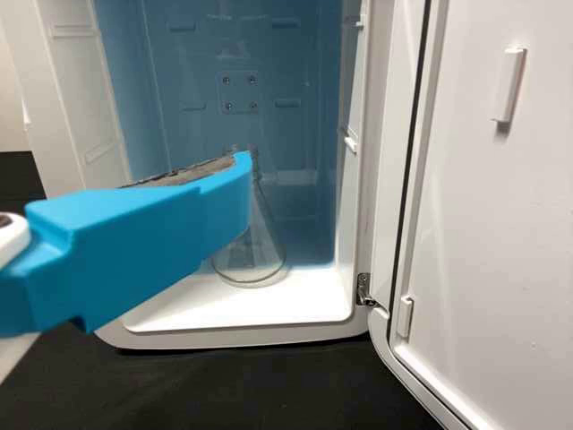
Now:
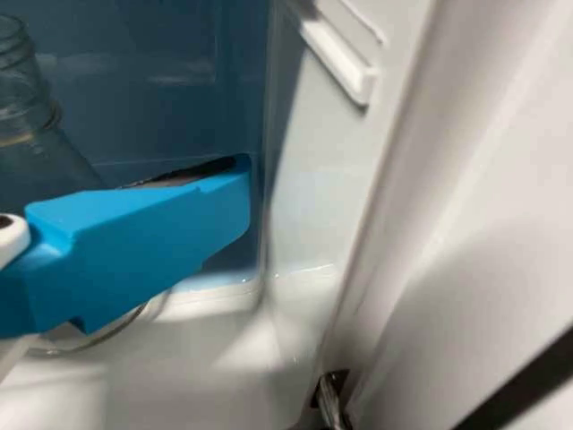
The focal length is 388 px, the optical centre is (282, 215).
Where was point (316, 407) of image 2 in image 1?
[356, 301]
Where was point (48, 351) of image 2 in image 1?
[231, 285]
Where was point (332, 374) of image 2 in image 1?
[360, 274]
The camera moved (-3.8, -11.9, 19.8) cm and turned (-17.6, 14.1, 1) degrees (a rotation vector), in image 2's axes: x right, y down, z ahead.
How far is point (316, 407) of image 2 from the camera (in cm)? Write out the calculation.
In image 1: (356, 301)
Lens distortion: small
With the camera's turn undone = (356, 301) rotated by (17.6, -14.1, -1) degrees = (259, 179)
Parallax in y = 179 - 407 = -228 px
Pixels from centre = 179 - 215 = -36 px
Depth = (focal length · move down - pixels from centre · move ahead) / parallax = (388 · (-11.9) - (-36) · 19.8) / (-228) = (-4617.2 - (-712.8)) / (-228) = -3904.4 / (-228) = 17.1 cm
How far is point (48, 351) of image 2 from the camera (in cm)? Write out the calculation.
In image 1: (231, 285)
Lens distortion: small
With the camera's turn undone = (231, 285) rotated by (17.6, -14.1, -1) degrees = (129, 167)
Parallax in y = 167 - 351 = -184 px
Pixels from centre = 167 - 215 = -48 px
Depth = (focal length · move down - pixels from centre · move ahead) / parallax = (388 · (-11.9) - (-48) · 19.8) / (-184) = (-4617.2 - (-950.4)) / (-184) = -3666.8 / (-184) = 19.9 cm
